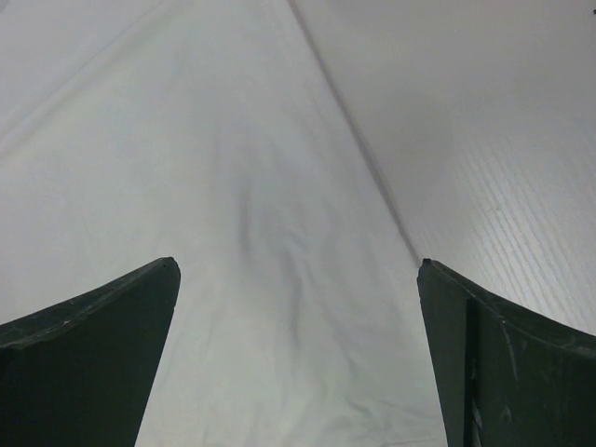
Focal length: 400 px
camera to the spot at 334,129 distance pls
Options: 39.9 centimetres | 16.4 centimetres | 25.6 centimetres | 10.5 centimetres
25.6 centimetres
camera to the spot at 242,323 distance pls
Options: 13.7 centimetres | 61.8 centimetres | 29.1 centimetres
29.1 centimetres
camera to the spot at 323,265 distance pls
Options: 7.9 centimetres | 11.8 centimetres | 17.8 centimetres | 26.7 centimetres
26.7 centimetres
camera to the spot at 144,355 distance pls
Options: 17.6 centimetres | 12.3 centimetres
12.3 centimetres
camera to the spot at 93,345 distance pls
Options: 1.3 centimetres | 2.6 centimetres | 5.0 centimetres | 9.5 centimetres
9.5 centimetres
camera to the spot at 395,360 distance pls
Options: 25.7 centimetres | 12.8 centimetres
25.7 centimetres
